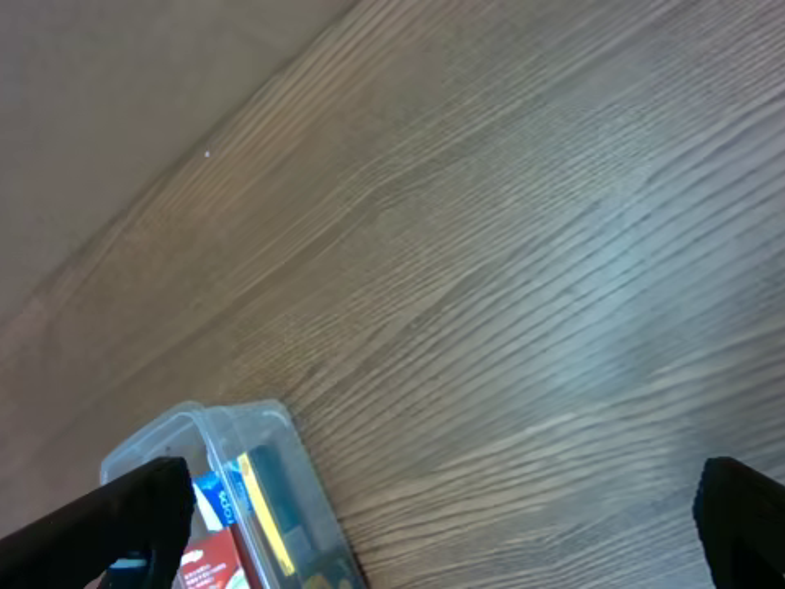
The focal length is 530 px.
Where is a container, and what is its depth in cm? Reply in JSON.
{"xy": [236, 439], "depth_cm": 41.6}
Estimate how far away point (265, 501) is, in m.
0.426
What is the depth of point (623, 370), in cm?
35.4
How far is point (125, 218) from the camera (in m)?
0.569
